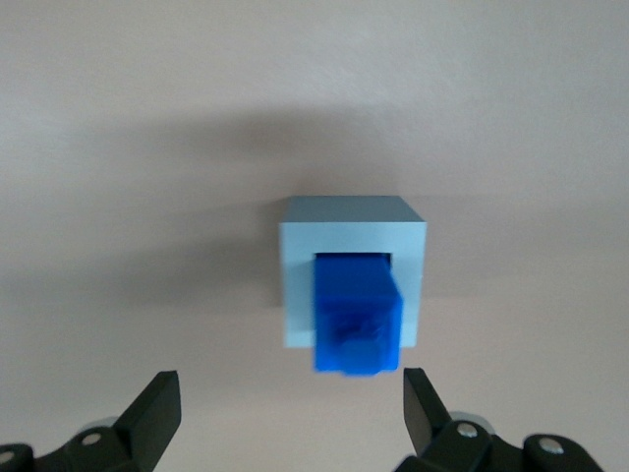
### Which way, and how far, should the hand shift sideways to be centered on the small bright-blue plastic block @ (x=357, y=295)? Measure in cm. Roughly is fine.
3 cm to the right

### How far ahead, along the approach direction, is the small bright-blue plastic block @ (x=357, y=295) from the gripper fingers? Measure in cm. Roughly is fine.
5 cm

